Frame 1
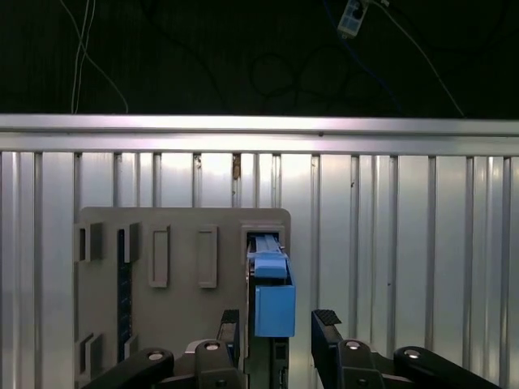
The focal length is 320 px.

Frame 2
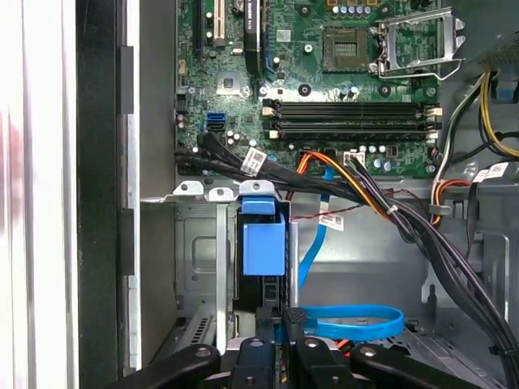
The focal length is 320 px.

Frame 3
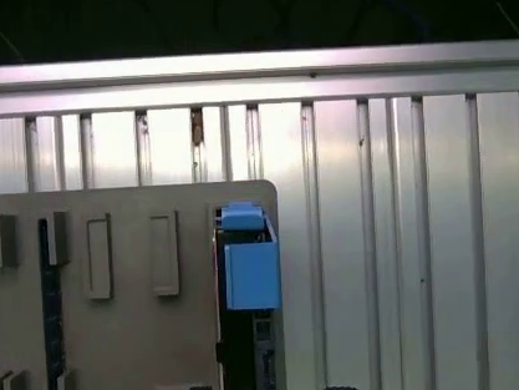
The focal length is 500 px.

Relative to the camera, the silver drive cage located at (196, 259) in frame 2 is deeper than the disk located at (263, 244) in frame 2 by 6 in.
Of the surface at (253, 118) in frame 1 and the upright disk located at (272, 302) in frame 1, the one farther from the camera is the surface at (253, 118) in frame 1.
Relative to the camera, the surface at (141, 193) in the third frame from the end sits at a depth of 13 in.
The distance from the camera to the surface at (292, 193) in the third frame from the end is 13 in.
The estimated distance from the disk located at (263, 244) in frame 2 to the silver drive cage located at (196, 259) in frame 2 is 7 in.
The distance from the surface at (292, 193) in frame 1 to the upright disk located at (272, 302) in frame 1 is 7 in.
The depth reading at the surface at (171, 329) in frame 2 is 11 in.
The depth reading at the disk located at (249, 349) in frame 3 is 8 in.
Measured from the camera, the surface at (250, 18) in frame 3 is 48 in away.
